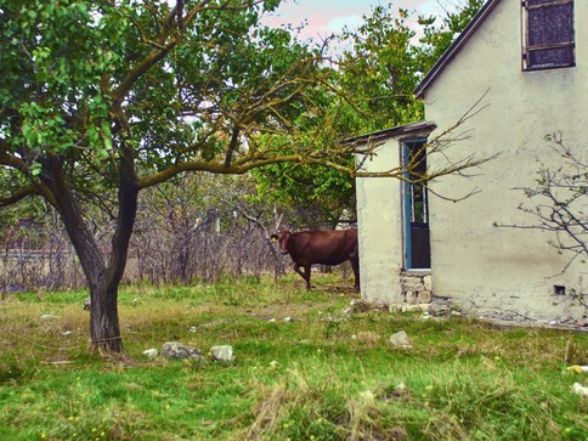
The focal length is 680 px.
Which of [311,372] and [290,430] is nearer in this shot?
[290,430]

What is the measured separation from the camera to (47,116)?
269 inches

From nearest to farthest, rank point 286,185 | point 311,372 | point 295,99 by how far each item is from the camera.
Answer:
1. point 311,372
2. point 295,99
3. point 286,185

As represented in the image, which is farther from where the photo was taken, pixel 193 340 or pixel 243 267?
pixel 243 267

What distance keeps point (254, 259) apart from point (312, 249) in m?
2.11

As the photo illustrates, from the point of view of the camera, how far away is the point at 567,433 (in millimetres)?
4971

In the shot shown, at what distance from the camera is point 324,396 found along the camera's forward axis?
5579 mm

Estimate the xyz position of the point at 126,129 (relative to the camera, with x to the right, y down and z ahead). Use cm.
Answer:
(-203, -111, 826)

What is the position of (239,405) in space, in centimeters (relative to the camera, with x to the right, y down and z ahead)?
(-46, 157, 576)

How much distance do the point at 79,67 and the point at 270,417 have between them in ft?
12.7

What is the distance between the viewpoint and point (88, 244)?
8.69 m

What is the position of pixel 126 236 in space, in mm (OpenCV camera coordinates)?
(-2148, 203, 8727)

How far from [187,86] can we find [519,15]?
216 inches

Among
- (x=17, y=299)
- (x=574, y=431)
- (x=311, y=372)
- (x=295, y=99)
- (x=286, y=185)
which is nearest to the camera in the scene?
(x=574, y=431)

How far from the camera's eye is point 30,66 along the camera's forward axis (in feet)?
23.5

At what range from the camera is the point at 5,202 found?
9386mm

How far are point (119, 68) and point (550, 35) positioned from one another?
263 inches

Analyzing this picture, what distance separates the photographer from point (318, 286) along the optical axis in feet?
58.3

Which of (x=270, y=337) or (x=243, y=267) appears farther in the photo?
(x=243, y=267)

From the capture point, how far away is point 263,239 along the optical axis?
19.4 meters

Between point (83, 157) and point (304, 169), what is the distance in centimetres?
786

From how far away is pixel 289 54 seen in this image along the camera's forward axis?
9971 mm

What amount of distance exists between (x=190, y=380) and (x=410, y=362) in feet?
8.51
